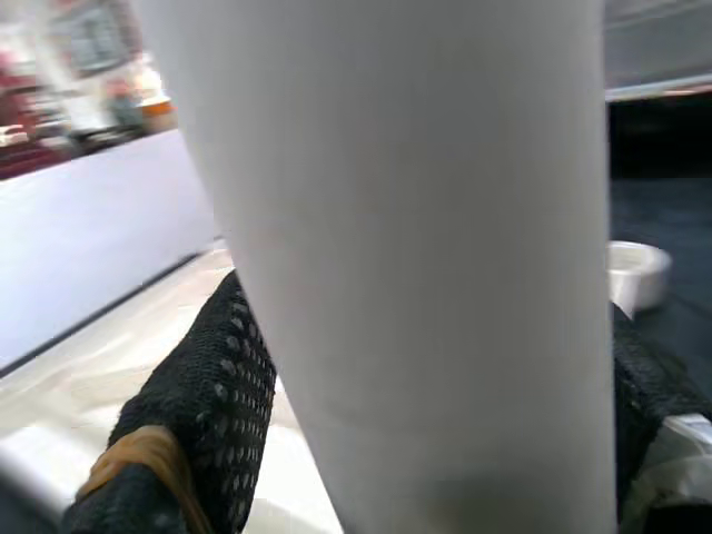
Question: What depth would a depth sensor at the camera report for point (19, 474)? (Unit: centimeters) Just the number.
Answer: 33.3

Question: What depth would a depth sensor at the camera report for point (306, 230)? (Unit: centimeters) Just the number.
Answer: 5.5

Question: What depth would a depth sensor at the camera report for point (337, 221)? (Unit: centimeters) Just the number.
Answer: 5.3

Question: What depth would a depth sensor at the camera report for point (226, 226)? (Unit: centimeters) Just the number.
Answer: 6.3

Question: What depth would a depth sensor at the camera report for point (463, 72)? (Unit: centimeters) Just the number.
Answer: 4.6

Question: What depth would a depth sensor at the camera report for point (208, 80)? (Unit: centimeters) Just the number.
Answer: 5.2

